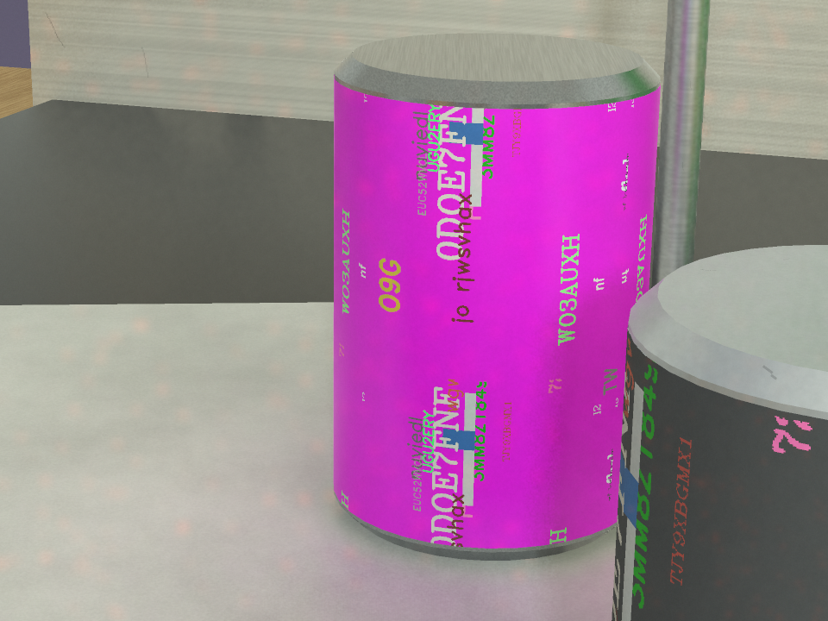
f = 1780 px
the can at (487, 286) distance to camera = 38.2 cm
proximity winner pixel (665, 557) vs pixel (387, 243) = Pixel (665, 557)
pixel (635, 313) camera distance = 26.3 cm
